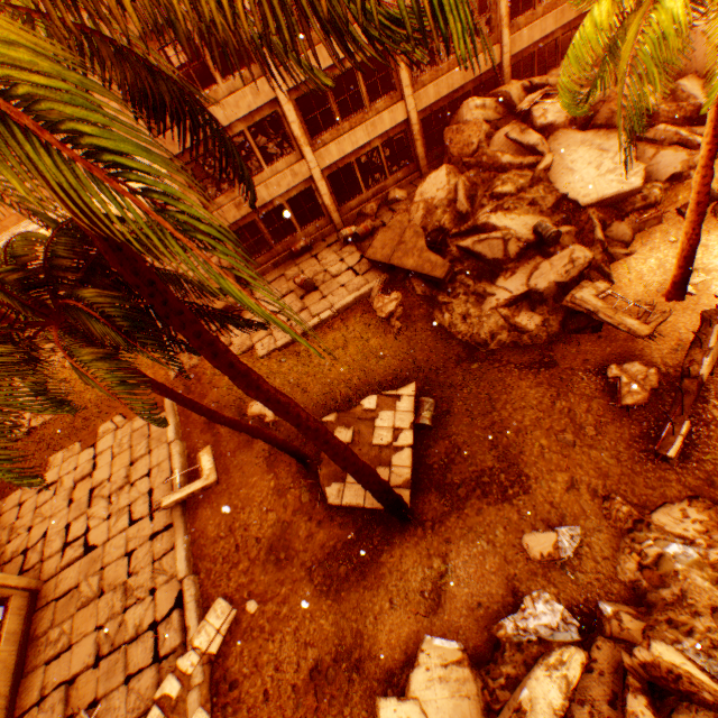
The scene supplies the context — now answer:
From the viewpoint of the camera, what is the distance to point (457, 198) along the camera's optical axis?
1408 centimetres

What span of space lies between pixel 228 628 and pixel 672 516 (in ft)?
32.8

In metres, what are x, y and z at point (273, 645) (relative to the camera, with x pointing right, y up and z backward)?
(-1.95, -6.52, -8.17)

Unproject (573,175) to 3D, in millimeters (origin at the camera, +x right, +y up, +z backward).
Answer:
(7869, 6718, -13148)

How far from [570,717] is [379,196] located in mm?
17982

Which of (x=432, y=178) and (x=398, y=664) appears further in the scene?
(x=432, y=178)

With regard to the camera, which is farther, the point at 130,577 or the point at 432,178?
the point at 432,178

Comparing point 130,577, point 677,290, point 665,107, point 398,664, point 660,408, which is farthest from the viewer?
point 665,107

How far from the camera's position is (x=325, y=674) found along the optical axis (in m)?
7.39

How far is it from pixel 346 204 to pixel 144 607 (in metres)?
16.7

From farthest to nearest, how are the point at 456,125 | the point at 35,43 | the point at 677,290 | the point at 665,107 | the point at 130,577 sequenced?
the point at 456,125 > the point at 665,107 > the point at 130,577 > the point at 677,290 > the point at 35,43

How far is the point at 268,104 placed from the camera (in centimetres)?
1351

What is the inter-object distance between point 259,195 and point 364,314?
7.06 meters

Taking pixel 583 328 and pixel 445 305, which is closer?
pixel 583 328

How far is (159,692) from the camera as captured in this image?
8148 mm

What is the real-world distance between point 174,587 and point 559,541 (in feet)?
32.1

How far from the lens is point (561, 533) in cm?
704

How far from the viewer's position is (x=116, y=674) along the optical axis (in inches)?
350

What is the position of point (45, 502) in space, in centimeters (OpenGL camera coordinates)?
(-1209, -552, -1384)

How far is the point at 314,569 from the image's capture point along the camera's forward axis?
861 centimetres

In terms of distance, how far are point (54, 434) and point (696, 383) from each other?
75.3ft

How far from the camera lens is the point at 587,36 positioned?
7500 millimetres

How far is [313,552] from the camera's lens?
29.1 feet
